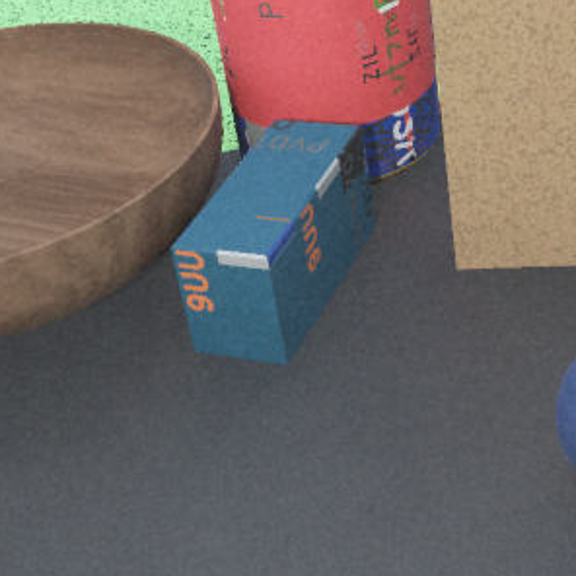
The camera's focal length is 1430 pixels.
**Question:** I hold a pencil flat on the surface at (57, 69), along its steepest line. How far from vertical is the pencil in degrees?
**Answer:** roughly 18°

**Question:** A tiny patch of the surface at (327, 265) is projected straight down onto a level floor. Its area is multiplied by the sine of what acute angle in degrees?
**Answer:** roughly 0°

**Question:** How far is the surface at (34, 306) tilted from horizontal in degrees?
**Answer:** roughly 66°

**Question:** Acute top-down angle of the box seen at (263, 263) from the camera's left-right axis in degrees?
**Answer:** roughly 67°

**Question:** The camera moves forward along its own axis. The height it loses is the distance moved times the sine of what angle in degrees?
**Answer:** roughly 34°

